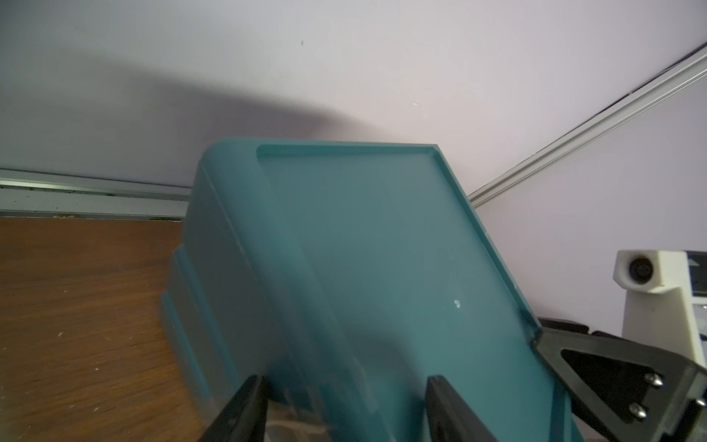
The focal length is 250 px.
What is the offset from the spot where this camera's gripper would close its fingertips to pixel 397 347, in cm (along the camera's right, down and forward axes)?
(1.8, -0.6, 0.7)

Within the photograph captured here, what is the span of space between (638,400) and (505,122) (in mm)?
373

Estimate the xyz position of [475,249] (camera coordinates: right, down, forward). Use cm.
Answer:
(9.1, 1.2, 18.7)

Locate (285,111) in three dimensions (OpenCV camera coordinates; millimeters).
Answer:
(-70, -115, 252)

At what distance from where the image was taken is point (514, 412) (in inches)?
5.27

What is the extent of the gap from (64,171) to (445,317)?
34.5 centimetres

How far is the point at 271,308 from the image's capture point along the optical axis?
0.076m

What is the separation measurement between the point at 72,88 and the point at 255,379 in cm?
23.7

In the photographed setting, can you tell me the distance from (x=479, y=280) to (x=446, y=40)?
0.723 ft

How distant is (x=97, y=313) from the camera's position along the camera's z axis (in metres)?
0.215

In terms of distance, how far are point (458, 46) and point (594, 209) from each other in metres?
0.454

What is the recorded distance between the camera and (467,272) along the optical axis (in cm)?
16.5

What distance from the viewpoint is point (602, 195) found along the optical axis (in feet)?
1.571

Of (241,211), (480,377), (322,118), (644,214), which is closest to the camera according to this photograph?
(241,211)

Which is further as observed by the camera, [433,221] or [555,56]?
[555,56]

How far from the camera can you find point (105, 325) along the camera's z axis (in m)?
0.215

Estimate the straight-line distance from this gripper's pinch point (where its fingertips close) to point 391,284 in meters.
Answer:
0.039

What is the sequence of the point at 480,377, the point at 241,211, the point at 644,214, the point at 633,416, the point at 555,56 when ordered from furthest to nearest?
the point at 644,214 > the point at 555,56 > the point at 633,416 > the point at 480,377 > the point at 241,211

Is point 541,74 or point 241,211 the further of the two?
point 541,74

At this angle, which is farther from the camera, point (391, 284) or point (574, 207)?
point (574, 207)

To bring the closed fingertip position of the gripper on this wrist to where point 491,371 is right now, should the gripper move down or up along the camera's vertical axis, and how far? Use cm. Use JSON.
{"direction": "down", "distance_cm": 2.1}

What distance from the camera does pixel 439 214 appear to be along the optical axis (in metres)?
0.175

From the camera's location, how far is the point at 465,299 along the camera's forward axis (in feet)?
0.497

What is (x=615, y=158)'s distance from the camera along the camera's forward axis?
46.6 cm

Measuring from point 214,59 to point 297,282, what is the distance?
201mm

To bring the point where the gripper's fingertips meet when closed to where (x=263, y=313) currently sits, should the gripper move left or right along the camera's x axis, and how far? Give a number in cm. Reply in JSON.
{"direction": "left", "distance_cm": 2.9}

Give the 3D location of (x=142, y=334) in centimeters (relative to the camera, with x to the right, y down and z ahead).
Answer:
(-19.4, 8.7, 22.6)
